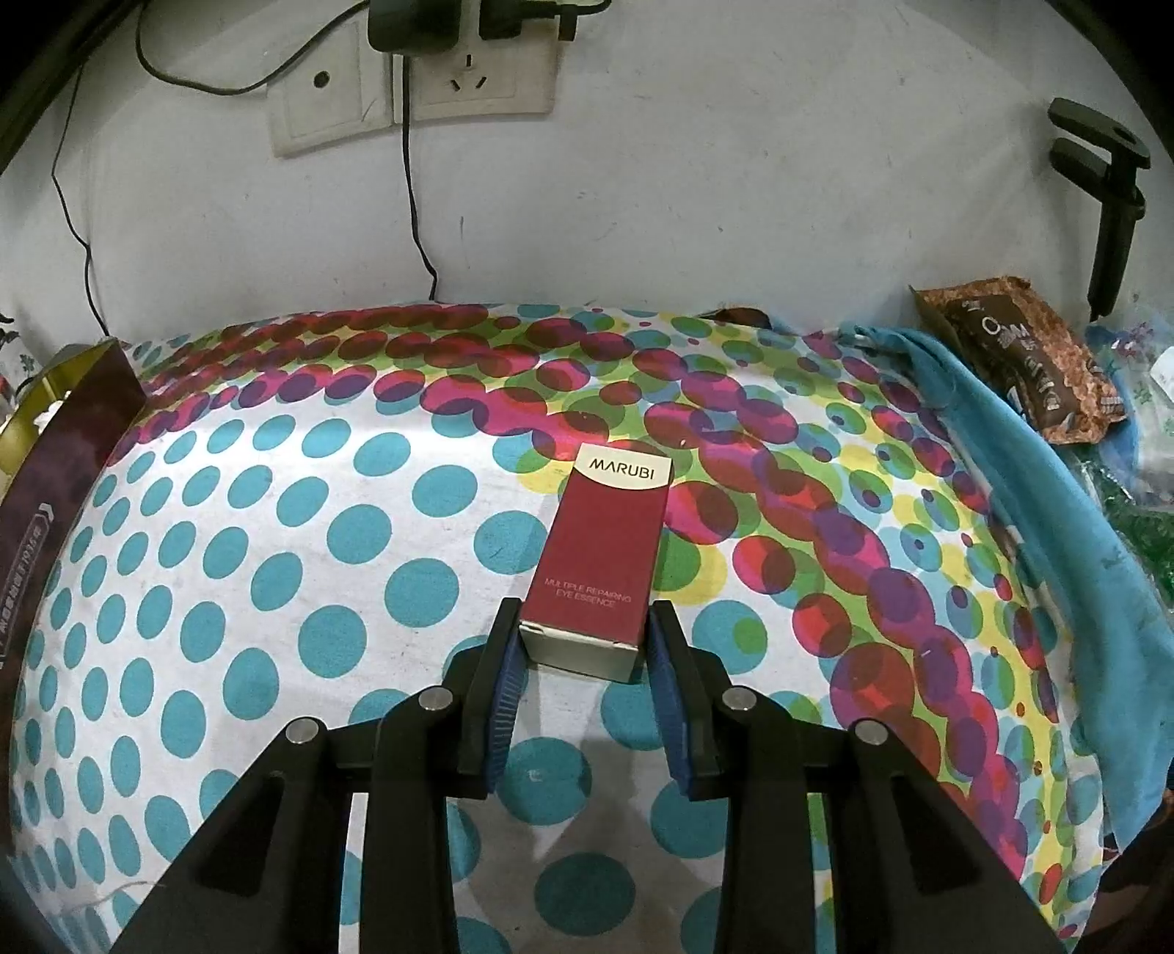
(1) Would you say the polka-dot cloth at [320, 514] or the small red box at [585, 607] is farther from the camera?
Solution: polka-dot cloth
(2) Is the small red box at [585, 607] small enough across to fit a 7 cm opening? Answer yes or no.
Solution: Yes.
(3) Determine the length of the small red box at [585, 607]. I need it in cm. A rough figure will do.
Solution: 7
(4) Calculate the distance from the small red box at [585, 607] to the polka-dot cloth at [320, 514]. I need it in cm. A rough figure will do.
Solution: 11
